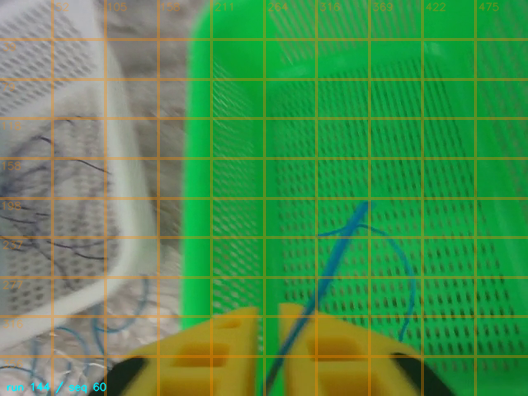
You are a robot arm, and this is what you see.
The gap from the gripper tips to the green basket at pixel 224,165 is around seventeen centimetres.
